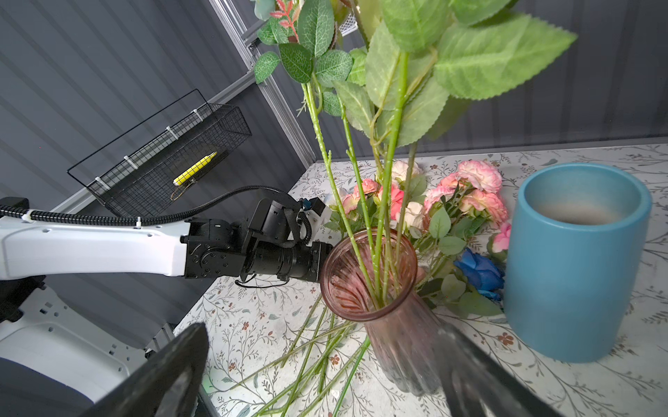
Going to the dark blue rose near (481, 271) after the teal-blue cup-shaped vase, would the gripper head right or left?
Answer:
left
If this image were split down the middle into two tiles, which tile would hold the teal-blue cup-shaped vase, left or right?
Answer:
right
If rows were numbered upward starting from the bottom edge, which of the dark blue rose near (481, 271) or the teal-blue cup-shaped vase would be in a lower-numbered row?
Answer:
the dark blue rose
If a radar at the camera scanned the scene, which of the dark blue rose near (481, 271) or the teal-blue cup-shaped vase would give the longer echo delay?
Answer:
the dark blue rose
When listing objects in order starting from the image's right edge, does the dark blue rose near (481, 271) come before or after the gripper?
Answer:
before
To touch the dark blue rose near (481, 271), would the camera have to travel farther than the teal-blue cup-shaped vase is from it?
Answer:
yes
